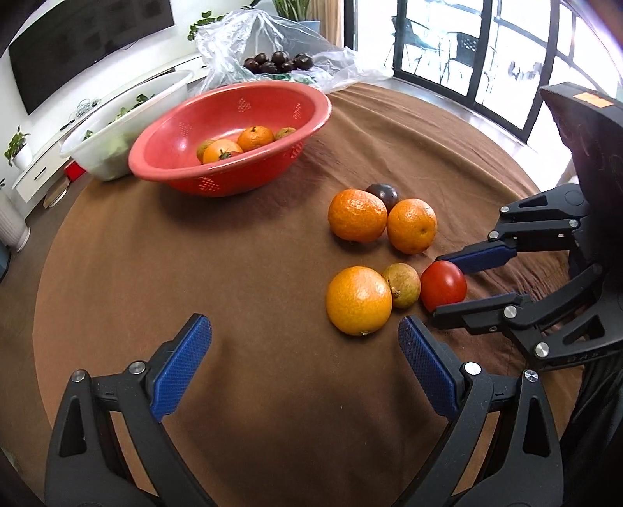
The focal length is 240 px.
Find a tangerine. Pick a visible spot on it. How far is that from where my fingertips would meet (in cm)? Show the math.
Where the fingertips would meet: at (304, 312), depth ≈ 13.1 cm
Tangerine: at (358, 215), depth ≈ 14.2 cm
Forward = object depth - fingertip depth = 14.2 - 13.1 = 1.1 cm
Right of the fingertips ≈ 3.3 cm
Down from the fingertips ≈ -5.5 cm
Distance = √(forward² + right² + down²) = √(1.1² + 3.3² + (-5.5)²) = 6.5 cm
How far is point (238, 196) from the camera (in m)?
0.202
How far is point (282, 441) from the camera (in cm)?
9.9
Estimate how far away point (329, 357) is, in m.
0.126
